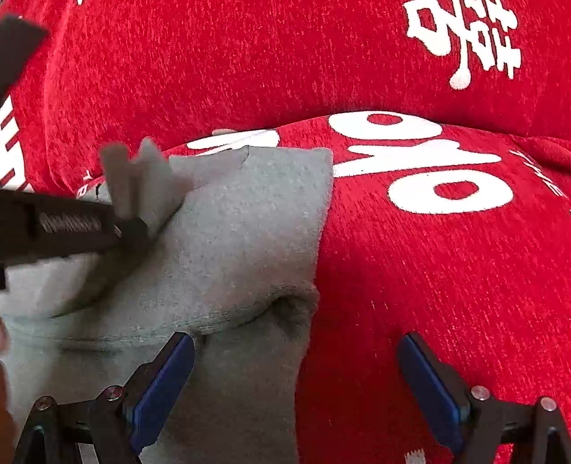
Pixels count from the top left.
In this image, the depth of the cuff at 135,179 is roughly 16.8 centimetres.
From the viewpoint of this photo, the red cloth at 459,269 is 13.6 centimetres away.
In this image, the depth of the spot at 432,343 is roughly 10.9 centimetres.
Along the camera's viewing axis, the spot at 266,113 is 30.5 centimetres out.
The camera sees the spot at 177,45 at a depth of 24.1 centimetres.
